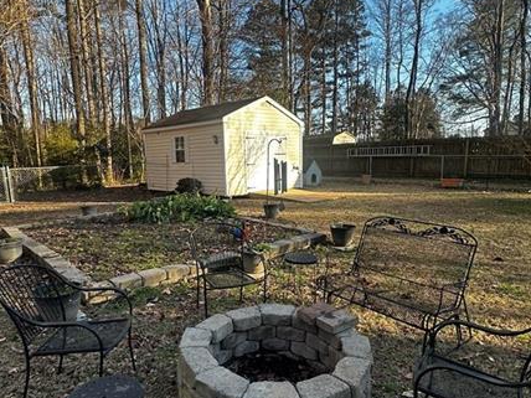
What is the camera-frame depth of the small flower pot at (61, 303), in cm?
330.3
